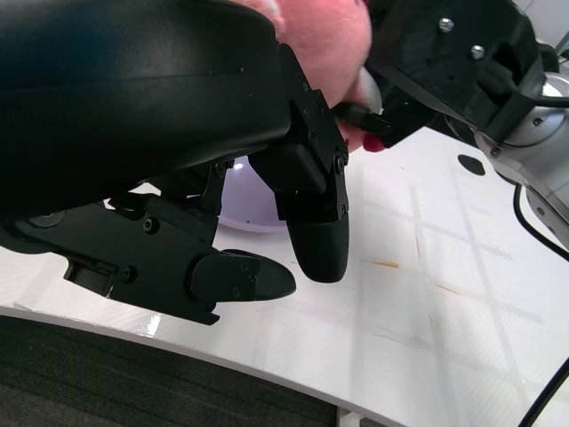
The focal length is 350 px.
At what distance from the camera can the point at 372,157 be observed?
52.7cm

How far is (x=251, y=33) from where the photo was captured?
73 mm

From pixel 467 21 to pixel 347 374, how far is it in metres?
0.256

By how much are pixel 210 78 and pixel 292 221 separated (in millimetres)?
75

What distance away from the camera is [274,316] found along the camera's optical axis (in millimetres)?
298

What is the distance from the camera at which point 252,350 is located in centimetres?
27.2

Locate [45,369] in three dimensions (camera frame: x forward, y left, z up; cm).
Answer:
(75.0, 52.4, -33.6)

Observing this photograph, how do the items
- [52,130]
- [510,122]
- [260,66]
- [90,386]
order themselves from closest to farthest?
[52,130] → [260,66] → [510,122] → [90,386]

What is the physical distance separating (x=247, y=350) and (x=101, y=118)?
24.9cm

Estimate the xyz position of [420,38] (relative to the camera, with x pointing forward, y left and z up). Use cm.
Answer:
(13.7, -5.2, 6.9)

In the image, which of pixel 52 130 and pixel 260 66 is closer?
pixel 52 130

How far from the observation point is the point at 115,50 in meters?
0.054

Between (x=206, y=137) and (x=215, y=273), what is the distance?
1.86 inches

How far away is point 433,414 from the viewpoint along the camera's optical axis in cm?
28.9

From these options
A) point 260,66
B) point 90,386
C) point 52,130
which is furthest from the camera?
point 90,386

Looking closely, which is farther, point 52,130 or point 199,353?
point 199,353

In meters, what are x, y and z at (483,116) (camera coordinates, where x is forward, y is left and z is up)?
(0.170, -0.094, 0.047)

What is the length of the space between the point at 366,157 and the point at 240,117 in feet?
1.552

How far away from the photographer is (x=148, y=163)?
5.8 cm

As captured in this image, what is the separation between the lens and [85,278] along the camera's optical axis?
76 mm

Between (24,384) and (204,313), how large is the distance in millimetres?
880

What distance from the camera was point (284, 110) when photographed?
0.080m
